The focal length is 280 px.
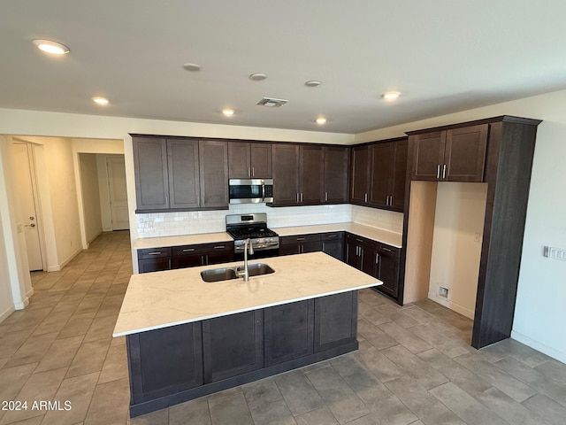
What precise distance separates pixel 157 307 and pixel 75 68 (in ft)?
6.29

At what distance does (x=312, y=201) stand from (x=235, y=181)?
1439mm

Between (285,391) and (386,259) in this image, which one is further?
(386,259)

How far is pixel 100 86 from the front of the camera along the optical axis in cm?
256

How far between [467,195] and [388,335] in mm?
2011

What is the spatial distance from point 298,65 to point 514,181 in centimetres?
249

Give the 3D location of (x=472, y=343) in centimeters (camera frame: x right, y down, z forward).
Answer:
(207, 144, 306)

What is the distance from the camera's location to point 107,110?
355cm

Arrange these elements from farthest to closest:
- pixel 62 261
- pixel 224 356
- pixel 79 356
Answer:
pixel 62 261, pixel 79 356, pixel 224 356

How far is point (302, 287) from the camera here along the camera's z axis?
2504 millimetres

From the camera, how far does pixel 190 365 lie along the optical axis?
226 cm

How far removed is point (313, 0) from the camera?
1277mm

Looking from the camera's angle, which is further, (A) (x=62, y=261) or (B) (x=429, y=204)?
(A) (x=62, y=261)

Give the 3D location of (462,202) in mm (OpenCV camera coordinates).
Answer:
(2328, -132, 3623)

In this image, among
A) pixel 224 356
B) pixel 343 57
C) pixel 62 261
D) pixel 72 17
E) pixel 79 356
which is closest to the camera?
pixel 72 17

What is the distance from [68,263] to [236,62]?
603 centimetres

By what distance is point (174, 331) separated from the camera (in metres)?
2.17

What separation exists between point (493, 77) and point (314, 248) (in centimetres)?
327

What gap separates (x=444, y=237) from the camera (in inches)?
154

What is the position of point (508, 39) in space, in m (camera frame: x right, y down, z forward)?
(1.32, -1.02, 1.65)

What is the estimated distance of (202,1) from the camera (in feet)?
4.23

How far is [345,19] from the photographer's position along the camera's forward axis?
1436mm
